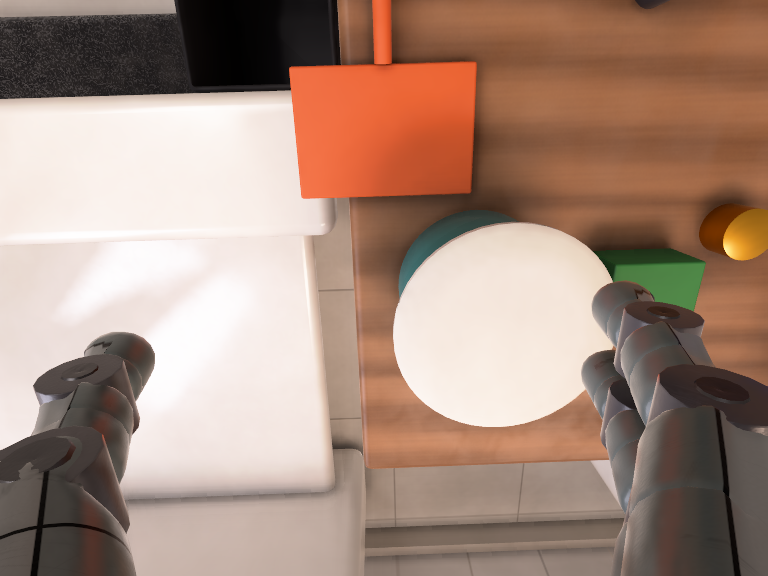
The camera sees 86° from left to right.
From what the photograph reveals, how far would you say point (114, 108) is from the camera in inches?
18.17

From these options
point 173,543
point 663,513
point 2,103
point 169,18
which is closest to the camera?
point 663,513

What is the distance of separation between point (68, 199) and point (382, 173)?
419mm

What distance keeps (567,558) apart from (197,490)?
125.3cm

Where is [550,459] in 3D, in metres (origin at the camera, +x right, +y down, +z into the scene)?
(0.167, 0.172, 0.416)

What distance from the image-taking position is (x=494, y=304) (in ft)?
0.801

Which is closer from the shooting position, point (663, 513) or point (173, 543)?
point (663, 513)

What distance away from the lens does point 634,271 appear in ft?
1.002

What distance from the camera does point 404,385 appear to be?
0.382 meters

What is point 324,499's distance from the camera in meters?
1.179

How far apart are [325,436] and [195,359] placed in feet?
1.318

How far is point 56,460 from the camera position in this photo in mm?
70

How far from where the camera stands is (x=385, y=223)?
33.0cm

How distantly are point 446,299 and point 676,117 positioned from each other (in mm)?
232

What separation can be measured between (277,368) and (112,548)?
1.039 meters

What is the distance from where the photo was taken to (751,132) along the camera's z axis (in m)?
0.311

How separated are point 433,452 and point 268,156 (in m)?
0.372

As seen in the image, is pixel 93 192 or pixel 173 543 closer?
pixel 93 192

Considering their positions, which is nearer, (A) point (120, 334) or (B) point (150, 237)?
(A) point (120, 334)

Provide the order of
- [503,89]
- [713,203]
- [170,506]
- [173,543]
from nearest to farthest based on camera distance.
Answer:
[503,89], [713,203], [173,543], [170,506]

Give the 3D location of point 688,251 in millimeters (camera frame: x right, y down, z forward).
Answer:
(252, -30, 343)

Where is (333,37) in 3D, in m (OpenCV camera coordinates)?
(-0.086, -0.425, 0.702)

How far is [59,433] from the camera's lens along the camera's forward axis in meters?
0.078
